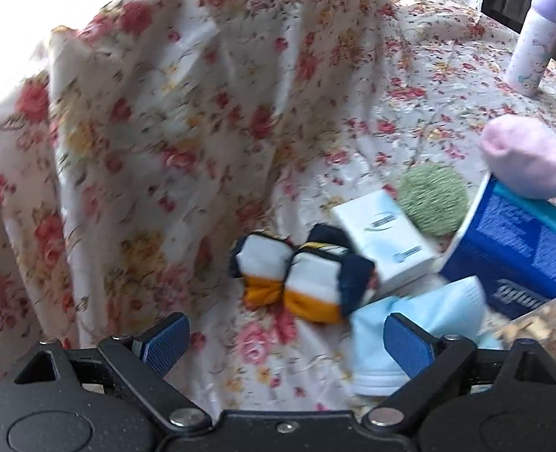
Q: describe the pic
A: A black gripper with blue-grey pads is over a floral cloth holding a striped fabric bundle, a few boxes, green and pink bundles, a light blue cloth and a pale bottle.
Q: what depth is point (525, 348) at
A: 75 millimeters.
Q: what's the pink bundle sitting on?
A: the blue box
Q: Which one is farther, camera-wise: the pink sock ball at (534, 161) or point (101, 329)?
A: The pink sock ball at (534, 161).
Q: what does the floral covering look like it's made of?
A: It looks like thin woven fabric, maybe cotton.
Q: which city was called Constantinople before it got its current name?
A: Istanbul was formerly called Constantinople.
